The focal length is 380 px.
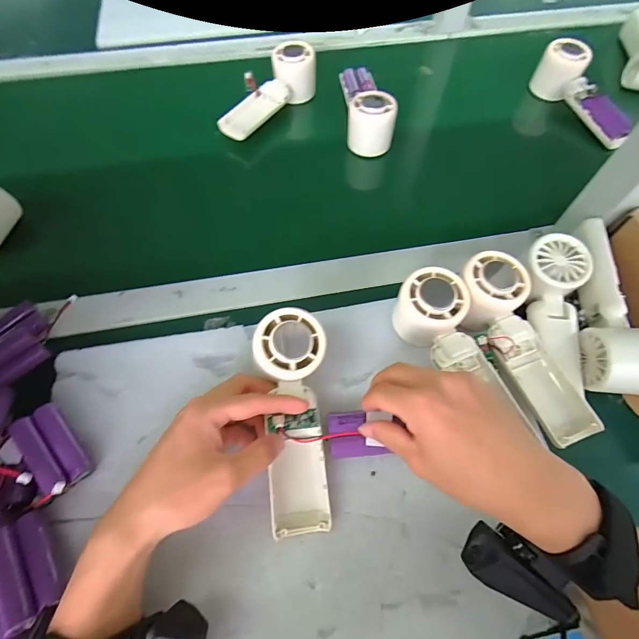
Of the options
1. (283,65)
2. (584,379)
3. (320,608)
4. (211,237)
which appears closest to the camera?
(320,608)

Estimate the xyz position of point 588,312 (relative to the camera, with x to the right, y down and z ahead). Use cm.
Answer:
(24.8, -0.7, 34.6)

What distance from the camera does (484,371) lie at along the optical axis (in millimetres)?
319

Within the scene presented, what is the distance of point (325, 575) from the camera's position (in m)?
0.27

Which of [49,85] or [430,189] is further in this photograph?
[430,189]

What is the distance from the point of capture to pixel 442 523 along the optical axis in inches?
11.19

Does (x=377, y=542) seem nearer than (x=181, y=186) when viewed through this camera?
Yes

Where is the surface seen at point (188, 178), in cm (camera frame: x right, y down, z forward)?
(-20.4, -21.9, 58.3)

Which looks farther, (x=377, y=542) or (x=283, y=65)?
(x=283, y=65)

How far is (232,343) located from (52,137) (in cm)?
45.8

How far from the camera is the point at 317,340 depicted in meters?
0.29

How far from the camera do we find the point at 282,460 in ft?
0.95

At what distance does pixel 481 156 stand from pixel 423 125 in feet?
0.43

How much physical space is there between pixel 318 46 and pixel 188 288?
46.7cm

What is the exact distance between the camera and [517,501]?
0.698ft

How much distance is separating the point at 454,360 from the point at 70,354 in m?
0.34

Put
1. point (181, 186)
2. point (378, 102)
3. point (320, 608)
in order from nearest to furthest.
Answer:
point (320, 608), point (378, 102), point (181, 186)

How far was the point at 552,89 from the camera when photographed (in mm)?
518

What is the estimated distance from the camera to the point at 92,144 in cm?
60.3

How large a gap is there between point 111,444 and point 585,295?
444 mm

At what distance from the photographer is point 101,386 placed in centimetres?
33.0

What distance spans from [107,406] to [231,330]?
12.2 centimetres

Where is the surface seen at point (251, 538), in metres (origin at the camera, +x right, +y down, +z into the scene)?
(-0.050, 0.161, 0.276)
